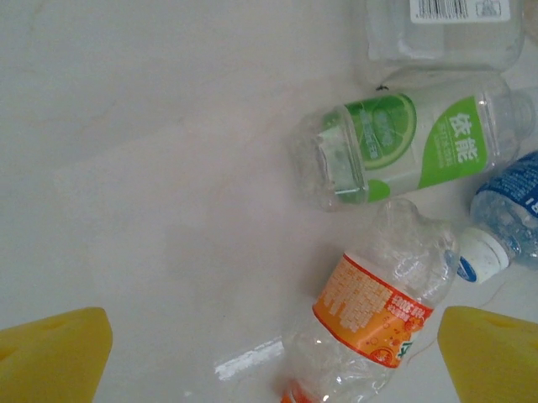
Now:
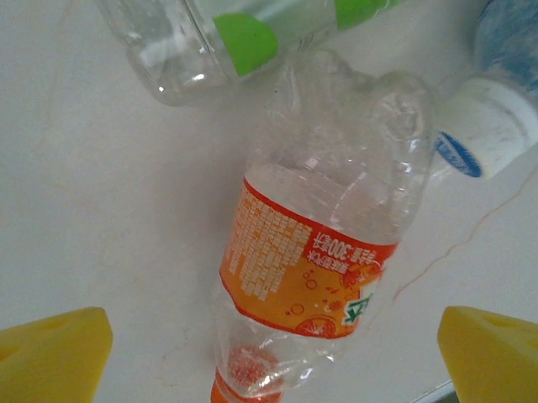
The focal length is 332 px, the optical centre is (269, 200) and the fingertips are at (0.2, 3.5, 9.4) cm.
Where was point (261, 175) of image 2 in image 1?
[365, 257]
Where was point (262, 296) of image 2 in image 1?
[354, 330]
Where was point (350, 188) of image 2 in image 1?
[416, 273]
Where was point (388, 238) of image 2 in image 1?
[432, 304]
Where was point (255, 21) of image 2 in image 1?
[382, 182]
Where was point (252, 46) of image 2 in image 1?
[378, 192]
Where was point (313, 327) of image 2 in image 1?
[379, 355]
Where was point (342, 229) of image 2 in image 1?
[408, 295]
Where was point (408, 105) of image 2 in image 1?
[449, 237]
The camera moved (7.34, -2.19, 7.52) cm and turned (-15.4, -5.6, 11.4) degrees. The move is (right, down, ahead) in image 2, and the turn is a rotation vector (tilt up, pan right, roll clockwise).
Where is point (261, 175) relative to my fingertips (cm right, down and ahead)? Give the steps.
Match in image 1: (365, 257)
Lens distortion: small
Corrected for the turn = (365, 257) rotated by (15.4, 5.6, -11.4) degrees = (402, 144)
Parallax in x = 402 - 261 = 141 px
Pixels from centre = 402 - 269 = 133 px
Depth = (focal length * move right - pixels from centre * move ahead) / parallax = (332 * 7.34 - 133 * 7.52) / 141 = (2436.88 - 1000.16) / 141 = 1436.72 / 141 = 10.2 cm
Right of the camera = (x - centre x) * depth / focal length = (261 - 269) * 10.2 / 332 = -0.2 cm
Down from the camera = (y - centre y) * depth / focal length = (175 - 200) * 10.2 / 332 = -0.8 cm
Offset = (right, down, depth) - fingertips = (-0.2, -0.8, 10.2) - (0.2, 3.5, 9.4) = (-0.4, -4.3, 0.8) cm
Would the fingertips close on that exact spot? no
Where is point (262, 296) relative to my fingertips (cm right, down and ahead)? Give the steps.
Match in image 1: (354, 330)
Lens distortion: small
Corrected for the turn = (354, 330) rotated by (15.4, 5.6, -11.4) degrees = (398, 216)
Parallax in x = 398 - 262 = 136 px
Pixels from centre = 398 - 269 = 129 px
Depth = (focal length * move right - pixels from centre * move ahead) / parallax = (332 * 7.34 - 129 * 7.52) / 136 = (2436.88 - 970.08) / 136 = 1466.8 / 136 = 10.8 cm
Right of the camera = (x - centre x) * depth / focal length = (262 - 269) * 10.8 / 332 = -0.2 cm
Down from the camera = (y - centre y) * depth / focal length = (296 - 200) * 10.8 / 332 = 3.1 cm
Offset = (right, down, depth) - fingertips = (-0.2, 3.1, 10.8) - (0.2, 3.5, 9.4) = (-0.4, -0.4, 1.4) cm
Would the fingertips close on that exact spot? maybe
